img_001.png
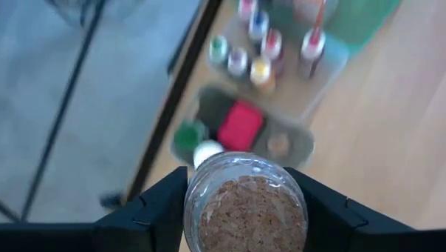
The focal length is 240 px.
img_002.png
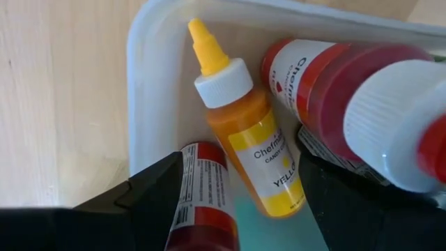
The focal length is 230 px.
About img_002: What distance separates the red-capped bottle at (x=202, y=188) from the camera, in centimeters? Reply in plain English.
Looking through the camera, the red-capped bottle at (x=202, y=188) is about 10.6 centimetres away.
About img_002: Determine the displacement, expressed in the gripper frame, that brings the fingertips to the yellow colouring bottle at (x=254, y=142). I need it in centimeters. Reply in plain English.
The gripper-frame move from the fingertips to the yellow colouring bottle at (x=254, y=142) is 0.4 centimetres right, 1.1 centimetres up and 0.1 centimetres back.
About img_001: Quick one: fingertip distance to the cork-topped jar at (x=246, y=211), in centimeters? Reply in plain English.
The Euclidean distance from the gripper fingertips to the cork-topped jar at (x=246, y=211) is 4.2 centimetres.
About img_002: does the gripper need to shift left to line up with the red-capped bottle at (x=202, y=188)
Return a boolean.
True
